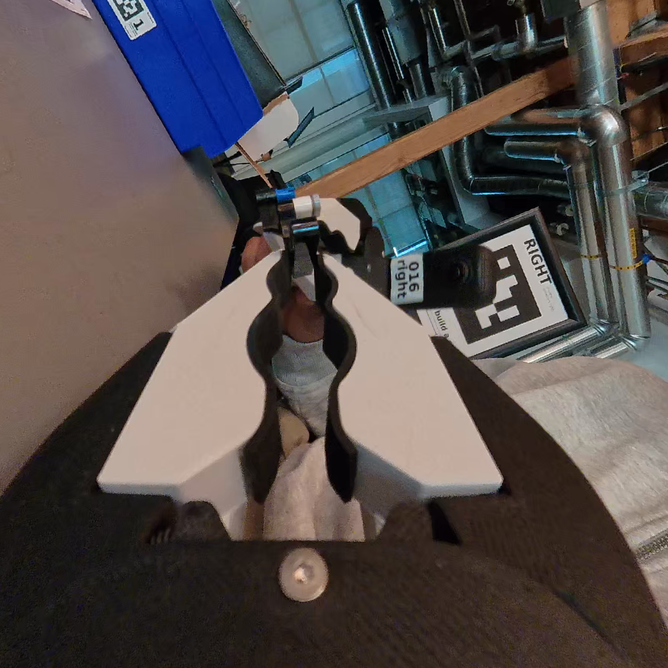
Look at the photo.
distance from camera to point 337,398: 8.2 cm.
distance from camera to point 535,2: 256.8 cm.
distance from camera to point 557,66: 270.8 cm.
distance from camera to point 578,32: 227.4 cm.
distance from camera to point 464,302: 29.6 cm.
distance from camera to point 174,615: 4.9 cm.
